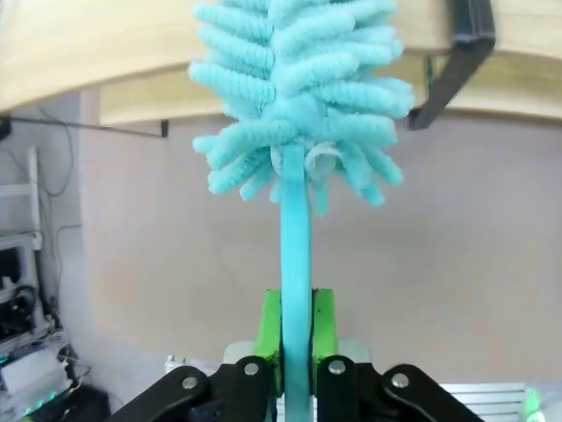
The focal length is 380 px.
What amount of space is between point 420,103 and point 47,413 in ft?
7.472

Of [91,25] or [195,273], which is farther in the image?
[195,273]

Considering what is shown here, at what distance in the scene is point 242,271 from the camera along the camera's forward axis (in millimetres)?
591

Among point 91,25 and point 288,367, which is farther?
point 91,25

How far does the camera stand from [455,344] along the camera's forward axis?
1.681 feet

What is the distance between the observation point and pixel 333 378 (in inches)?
3.75

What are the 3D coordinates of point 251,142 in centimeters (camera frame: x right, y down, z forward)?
(-1.0, -2.3, 12.4)

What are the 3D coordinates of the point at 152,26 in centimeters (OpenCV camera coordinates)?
(-8.7, -12.5, 22.2)

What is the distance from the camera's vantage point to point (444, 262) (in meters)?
0.507

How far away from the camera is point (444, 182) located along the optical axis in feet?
1.629

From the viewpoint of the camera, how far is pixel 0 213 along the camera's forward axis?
1.998m

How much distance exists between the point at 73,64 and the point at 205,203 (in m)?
0.368

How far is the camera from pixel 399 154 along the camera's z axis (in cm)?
51.0

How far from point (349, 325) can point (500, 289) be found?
0.789 ft

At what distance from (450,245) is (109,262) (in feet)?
1.959

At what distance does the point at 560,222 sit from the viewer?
45.1 centimetres

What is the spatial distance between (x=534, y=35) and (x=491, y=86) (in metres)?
0.182

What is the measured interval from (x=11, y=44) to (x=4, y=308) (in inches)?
76.85

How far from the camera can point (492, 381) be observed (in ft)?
1.636

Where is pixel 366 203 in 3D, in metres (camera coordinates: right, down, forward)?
(0.122, -0.012, 0.529)

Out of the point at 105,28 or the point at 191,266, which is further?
the point at 191,266

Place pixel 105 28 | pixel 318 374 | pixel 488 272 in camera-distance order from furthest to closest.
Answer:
pixel 488 272, pixel 105 28, pixel 318 374

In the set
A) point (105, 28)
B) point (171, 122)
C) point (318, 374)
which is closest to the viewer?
point (318, 374)
